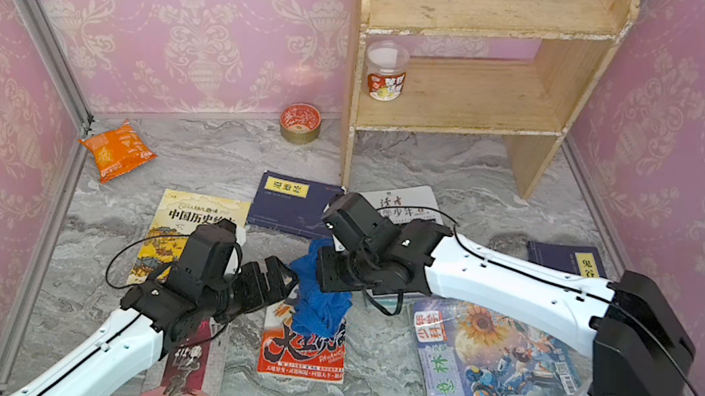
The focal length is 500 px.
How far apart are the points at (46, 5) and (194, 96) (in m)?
0.367
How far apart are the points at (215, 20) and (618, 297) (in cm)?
87.6
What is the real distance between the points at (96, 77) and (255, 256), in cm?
59.0
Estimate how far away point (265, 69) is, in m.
1.172
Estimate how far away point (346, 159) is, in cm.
100.4
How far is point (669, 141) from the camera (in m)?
0.932
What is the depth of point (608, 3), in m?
0.786
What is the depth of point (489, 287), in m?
0.529
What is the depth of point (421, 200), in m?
1.071
